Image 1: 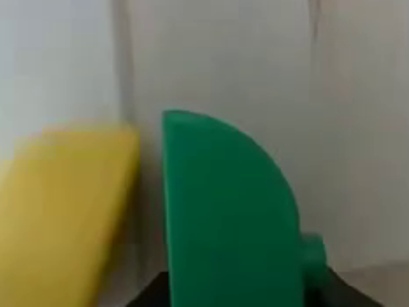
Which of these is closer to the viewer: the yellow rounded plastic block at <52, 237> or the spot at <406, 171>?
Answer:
yellow rounded plastic block at <52, 237>
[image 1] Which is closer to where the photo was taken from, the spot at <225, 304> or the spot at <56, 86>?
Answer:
spot at <225, 304>
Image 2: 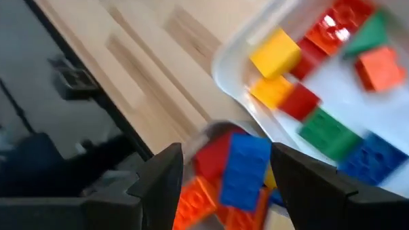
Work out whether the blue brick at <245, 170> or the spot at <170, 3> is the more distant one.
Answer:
spot at <170, 3>
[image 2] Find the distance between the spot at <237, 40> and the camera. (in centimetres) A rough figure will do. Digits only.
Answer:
18
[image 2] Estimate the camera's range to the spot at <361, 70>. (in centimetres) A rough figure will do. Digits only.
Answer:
18
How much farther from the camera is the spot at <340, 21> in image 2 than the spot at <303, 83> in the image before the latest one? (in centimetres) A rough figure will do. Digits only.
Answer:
6
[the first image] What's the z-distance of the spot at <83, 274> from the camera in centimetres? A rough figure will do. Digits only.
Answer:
9
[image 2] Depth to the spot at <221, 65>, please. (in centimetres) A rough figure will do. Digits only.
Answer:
18
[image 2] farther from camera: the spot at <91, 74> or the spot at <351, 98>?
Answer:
spot at <91, 74>
